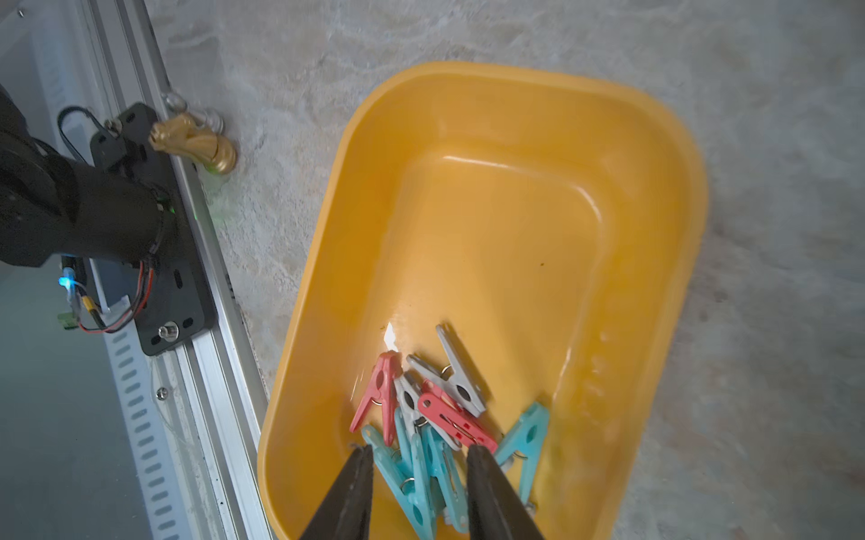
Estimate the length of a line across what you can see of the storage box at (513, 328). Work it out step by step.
Actual size ~ 16.8 cm
Edge pixels: (304, 272), (662, 369)
Size in the image = sqrt((662 - 304)**2 + (369 - 272)**2) = 371 px
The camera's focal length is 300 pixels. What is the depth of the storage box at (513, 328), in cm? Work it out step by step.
Distance = focal length * actual size / size in the image = 300 * 16.8 / 371 = 13.6 cm
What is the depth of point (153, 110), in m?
0.279
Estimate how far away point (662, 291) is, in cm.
12.5
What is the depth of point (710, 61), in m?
0.181
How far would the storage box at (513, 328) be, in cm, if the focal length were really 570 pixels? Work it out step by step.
Distance = focal length * actual size / size in the image = 570 * 16.8 / 371 = 25.8 cm
